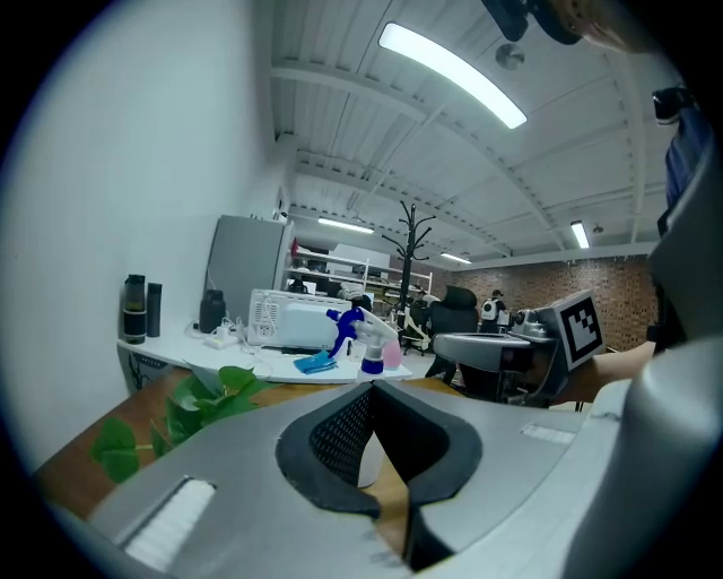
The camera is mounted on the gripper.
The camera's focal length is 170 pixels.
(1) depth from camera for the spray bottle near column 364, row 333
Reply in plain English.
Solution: The distance from the camera to the spray bottle near column 364, row 333 is 0.8 ft.
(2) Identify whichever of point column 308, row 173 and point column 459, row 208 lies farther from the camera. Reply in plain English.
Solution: Comparing point column 308, row 173 with point column 459, row 208, the object at greater depth is point column 459, row 208.
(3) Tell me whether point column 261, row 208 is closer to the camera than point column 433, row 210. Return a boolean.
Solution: true
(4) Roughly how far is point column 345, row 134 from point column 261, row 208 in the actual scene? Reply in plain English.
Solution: The distance of point column 345, row 134 from point column 261, row 208 is about 4.2 ft.
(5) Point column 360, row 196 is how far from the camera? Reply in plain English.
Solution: From the lens, point column 360, row 196 is about 9.2 ft away.
